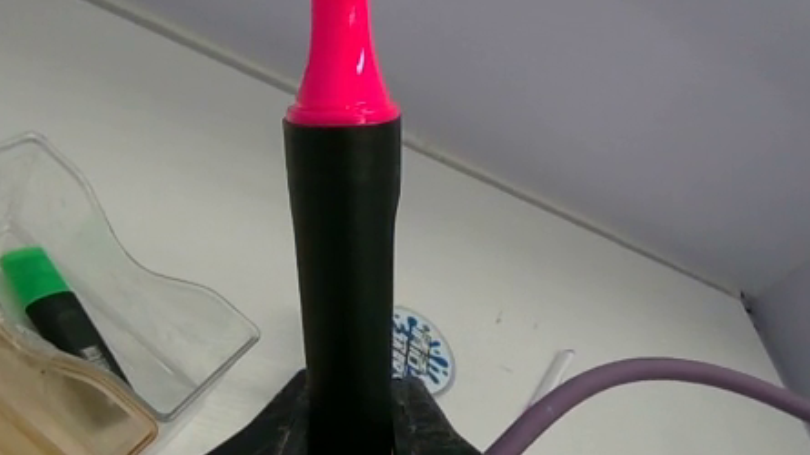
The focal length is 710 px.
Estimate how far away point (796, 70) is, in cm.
71.1
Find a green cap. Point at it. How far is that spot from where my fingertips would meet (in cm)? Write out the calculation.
Where the fingertips would meet: pixel (359, 386), depth ≈ 14.9 cm
Green cap: pixel (31, 275), depth ≈ 36.8 cm
Forward = object depth - fingertip depth = 36.8 - 14.9 = 21.9 cm
Right of the fingertips ≈ -17.9 cm
Down from the fingertips ≈ -3.3 cm
Distance = √(forward² + right² + down²) = √(21.9² + (-17.9)² + (-3.3)²) = 28.5 cm
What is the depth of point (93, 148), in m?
0.473
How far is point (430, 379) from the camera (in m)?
0.408
